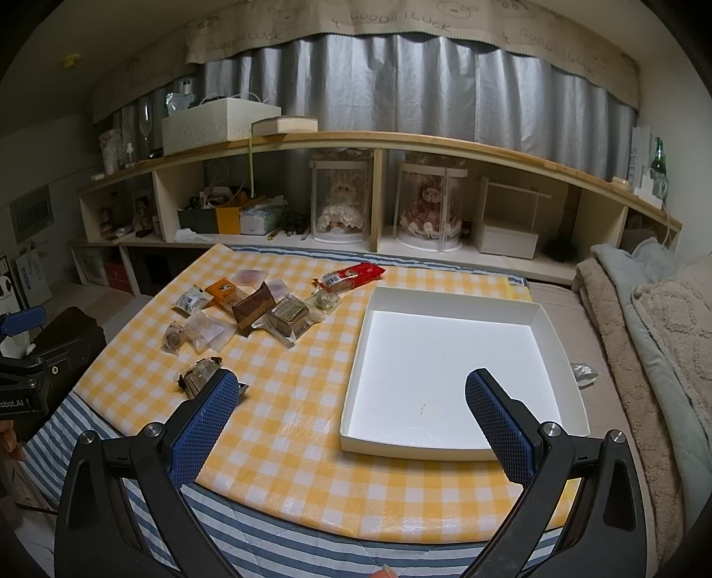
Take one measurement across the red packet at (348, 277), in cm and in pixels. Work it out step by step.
True size ≈ 12.5 cm
Edge pixels: (321, 286), (381, 268)
Size in pixels = √((381 - 321)² + (286 - 268)²) = 63 px
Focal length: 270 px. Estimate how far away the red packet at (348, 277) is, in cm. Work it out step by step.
Distance = focal length · true size / size in pixels = 270 · 12.5 / 63 = 53.6 cm
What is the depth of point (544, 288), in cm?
55.6
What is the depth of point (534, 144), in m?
0.630
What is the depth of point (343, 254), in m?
0.623
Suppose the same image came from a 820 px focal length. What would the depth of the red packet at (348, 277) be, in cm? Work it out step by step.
Distance = focal length · true size / size in pixels = 820 · 12.5 / 63 = 162.7 cm
